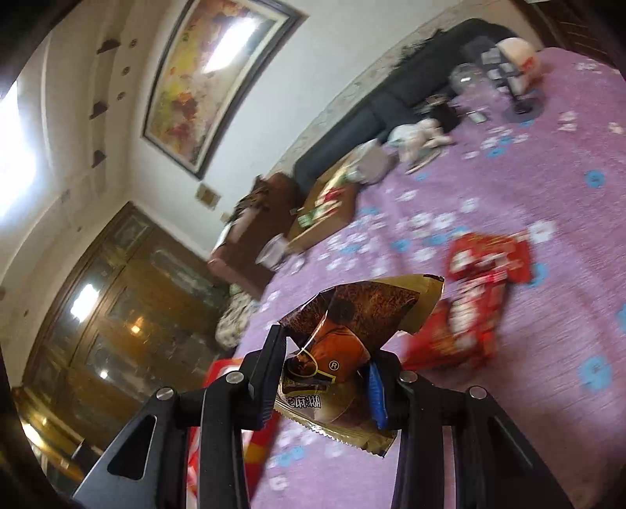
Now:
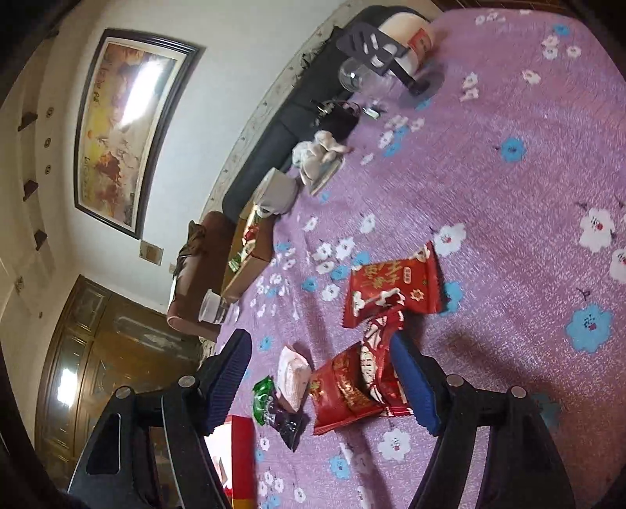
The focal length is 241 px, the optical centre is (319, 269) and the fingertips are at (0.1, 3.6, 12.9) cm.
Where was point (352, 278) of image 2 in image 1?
[455, 242]
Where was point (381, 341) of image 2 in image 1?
[484, 293]
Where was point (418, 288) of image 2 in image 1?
[520, 258]
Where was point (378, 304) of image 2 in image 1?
[480, 265]
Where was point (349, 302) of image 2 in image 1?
[448, 262]
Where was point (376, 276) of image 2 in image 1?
[482, 242]
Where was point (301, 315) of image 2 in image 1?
[386, 270]
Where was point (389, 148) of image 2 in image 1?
[492, 151]
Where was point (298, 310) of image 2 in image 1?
[383, 265]
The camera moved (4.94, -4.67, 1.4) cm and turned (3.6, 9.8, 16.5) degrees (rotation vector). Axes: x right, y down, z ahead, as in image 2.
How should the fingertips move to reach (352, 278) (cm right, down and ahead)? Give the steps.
Same point in image 1: (455, 242)
Lens distortion: too large to triangulate
Depth by eye: about 18.6 cm
Right of the camera = (x - centre x) * depth / focal length = (352 - 319) * 18.6 / 241 = 2.5 cm
Down from the camera = (y - centre y) * depth / focal length = (278 - 269) * 18.6 / 241 = 0.7 cm
From the fingertips = (right, down, depth) - fingertips = (2.5, 0.7, 18.6) - (0.1, 3.6, 12.9) = (2.4, -2.9, 5.7) cm
Would closing now pinch that exact spot? no
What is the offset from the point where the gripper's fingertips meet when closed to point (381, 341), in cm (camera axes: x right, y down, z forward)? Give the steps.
Same point in image 1: (484, 293)
Lens distortion: too large to triangulate
Depth by eye: about 14.3 cm
Right of the camera: about 3.9 cm
Down from the camera: about 4.5 cm
From the fingertips = (right, down, depth) - fingertips = (3.9, 4.5, 14.3) - (0.1, 3.6, 12.9) = (3.8, 0.9, 1.4) cm
Would closing now pinch that exact spot? maybe
